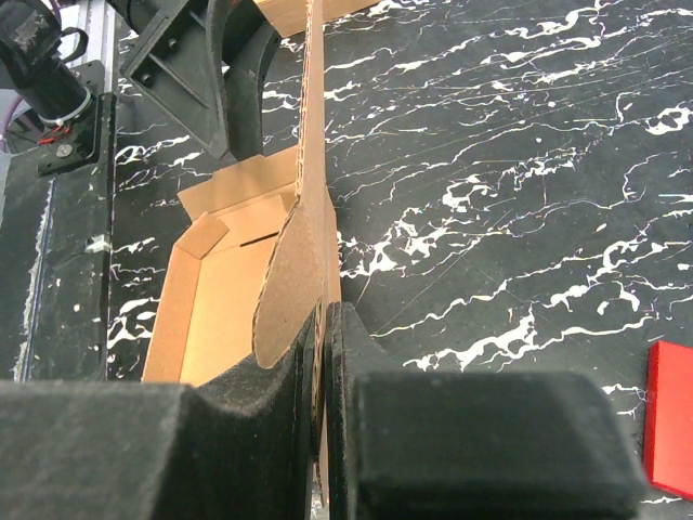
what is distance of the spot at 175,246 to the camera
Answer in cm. 35.1
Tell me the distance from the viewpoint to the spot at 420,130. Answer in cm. 41.4
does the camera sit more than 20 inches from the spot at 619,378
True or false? false
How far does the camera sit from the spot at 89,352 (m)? 0.356
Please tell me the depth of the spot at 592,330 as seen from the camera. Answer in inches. 11.5
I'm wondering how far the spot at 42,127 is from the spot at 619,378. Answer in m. 0.661
